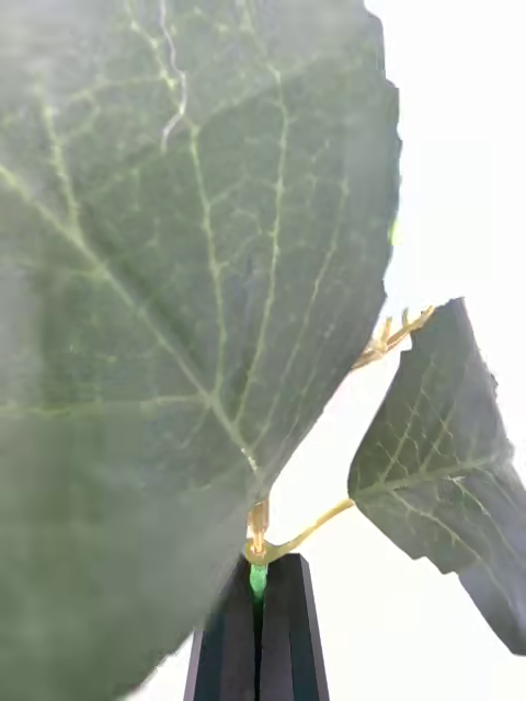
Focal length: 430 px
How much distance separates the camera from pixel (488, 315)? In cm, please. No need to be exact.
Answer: 21
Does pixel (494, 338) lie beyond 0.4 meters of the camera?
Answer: no
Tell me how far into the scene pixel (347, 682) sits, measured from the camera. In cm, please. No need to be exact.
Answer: 16
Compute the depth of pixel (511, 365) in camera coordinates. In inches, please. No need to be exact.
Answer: 8
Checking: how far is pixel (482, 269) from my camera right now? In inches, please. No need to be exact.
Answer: 8
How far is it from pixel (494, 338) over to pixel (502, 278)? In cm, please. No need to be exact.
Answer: 3
